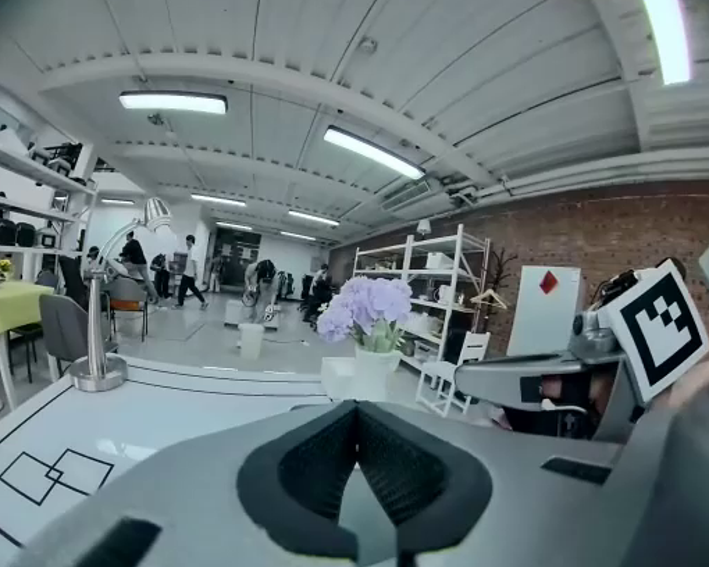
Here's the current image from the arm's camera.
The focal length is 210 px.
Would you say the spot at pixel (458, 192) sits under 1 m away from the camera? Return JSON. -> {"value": false}
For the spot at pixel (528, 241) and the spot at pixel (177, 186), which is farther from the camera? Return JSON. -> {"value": "spot at pixel (177, 186)"}
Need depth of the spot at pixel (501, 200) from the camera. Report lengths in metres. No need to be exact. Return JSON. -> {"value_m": 2.3}
